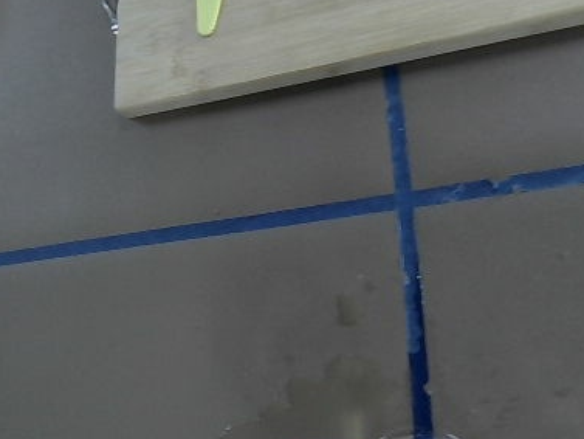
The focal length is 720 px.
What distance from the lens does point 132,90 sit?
47.9 centimetres

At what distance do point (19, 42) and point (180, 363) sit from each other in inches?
11.40

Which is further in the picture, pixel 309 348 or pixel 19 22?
pixel 19 22

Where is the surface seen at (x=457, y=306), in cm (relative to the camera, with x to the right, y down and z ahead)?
(8.9, 4.7, 38.8)

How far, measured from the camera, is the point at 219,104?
1.547 feet

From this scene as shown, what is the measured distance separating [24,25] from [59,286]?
21.3cm

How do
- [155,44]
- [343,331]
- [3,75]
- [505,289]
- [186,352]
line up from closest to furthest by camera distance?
1. [505,289]
2. [343,331]
3. [186,352]
4. [155,44]
5. [3,75]

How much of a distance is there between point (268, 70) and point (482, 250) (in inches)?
6.65

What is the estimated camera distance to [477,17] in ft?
1.303

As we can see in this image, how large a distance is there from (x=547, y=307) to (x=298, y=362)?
14.0 cm

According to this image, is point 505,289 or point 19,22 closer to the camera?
point 505,289

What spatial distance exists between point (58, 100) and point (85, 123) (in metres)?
0.034

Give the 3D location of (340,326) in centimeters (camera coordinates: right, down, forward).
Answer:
(2.7, 6.1, 41.1)

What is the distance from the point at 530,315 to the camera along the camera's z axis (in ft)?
1.226

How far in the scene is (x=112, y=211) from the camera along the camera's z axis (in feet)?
1.599

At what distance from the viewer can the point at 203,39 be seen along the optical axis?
46.5 centimetres

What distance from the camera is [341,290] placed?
1.360 ft

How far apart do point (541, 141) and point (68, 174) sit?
31.7 centimetres

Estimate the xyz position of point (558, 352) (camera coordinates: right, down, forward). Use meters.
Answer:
(0.135, 0.067, 0.365)

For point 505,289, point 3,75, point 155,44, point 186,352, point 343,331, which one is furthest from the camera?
point 3,75

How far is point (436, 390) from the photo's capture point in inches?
15.12

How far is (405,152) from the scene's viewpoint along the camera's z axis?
41.6 cm

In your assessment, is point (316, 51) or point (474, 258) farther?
point (316, 51)
